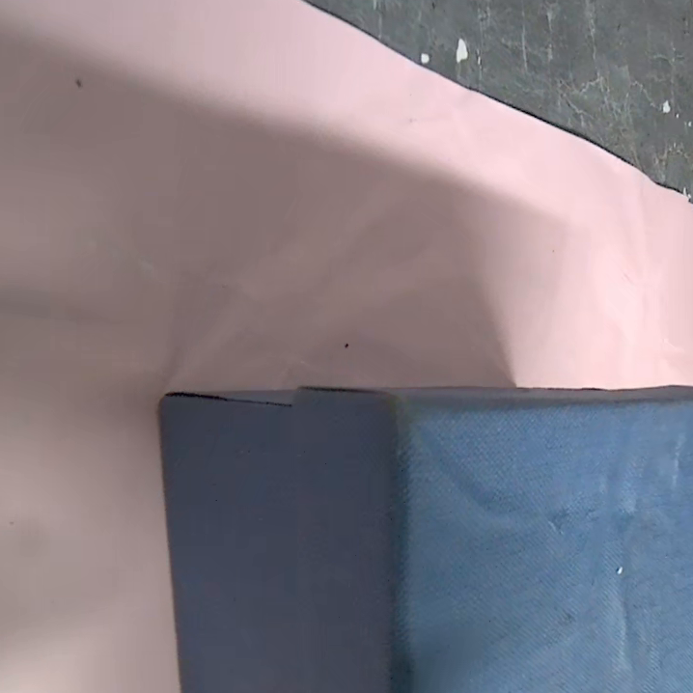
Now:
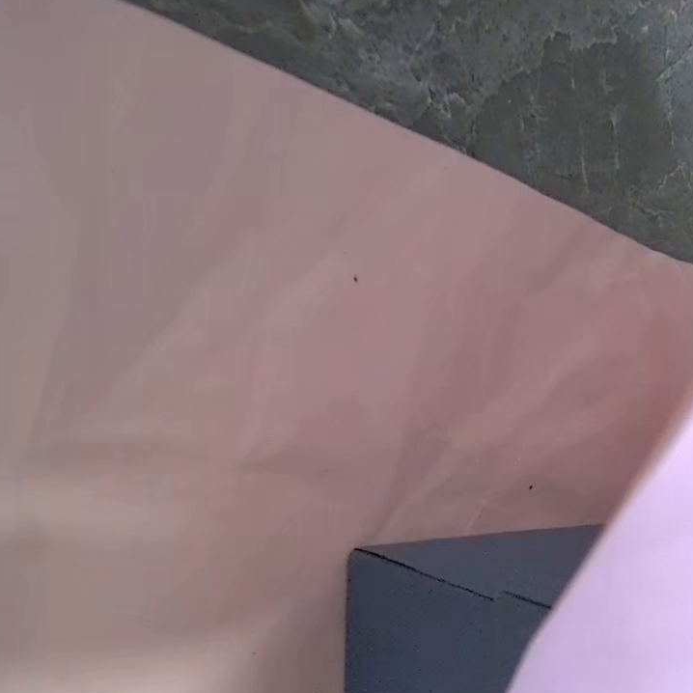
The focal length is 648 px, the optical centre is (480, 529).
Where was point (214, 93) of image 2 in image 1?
out of view
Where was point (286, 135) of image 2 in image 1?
out of view
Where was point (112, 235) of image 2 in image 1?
out of view
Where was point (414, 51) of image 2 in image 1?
out of view
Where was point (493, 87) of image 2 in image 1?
out of view
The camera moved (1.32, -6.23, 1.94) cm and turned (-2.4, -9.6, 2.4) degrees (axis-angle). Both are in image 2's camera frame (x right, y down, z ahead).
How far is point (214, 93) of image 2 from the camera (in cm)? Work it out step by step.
Match in image 1: out of view, so can't triangulate
Estimated depth ≈ 11.4 cm
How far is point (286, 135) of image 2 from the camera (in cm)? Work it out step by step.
Match in image 1: out of view, so can't triangulate
Estimated depth ≈ 12.3 cm
